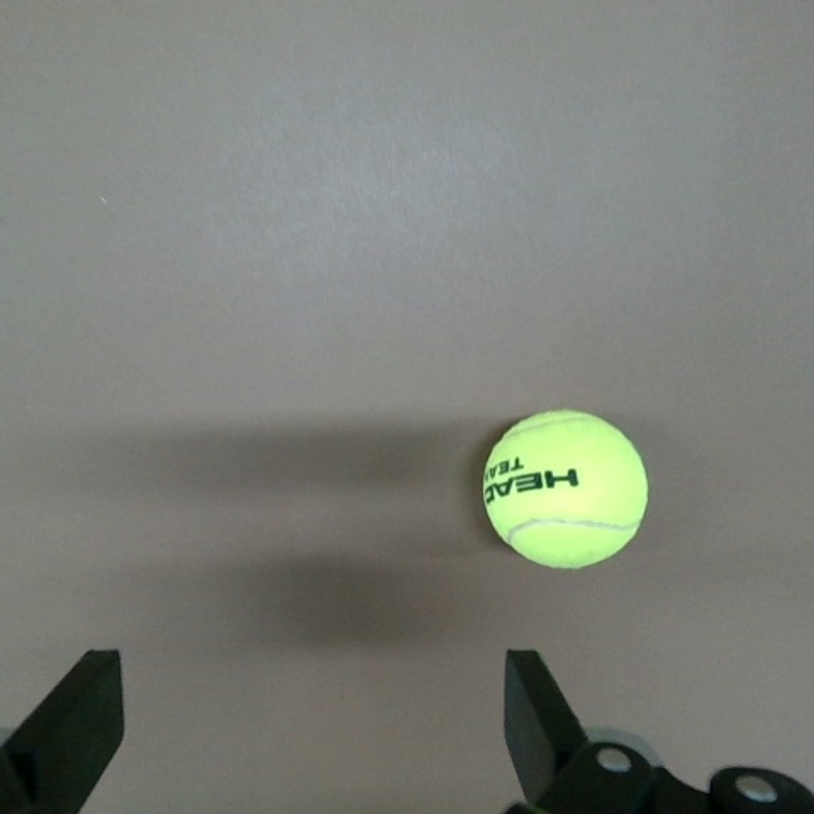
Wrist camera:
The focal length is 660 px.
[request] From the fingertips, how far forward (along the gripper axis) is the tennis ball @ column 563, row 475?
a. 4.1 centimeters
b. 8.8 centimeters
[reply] b
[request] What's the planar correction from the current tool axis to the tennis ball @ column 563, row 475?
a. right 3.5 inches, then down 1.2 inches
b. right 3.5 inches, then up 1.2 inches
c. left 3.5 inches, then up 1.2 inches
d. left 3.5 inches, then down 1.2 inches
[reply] b
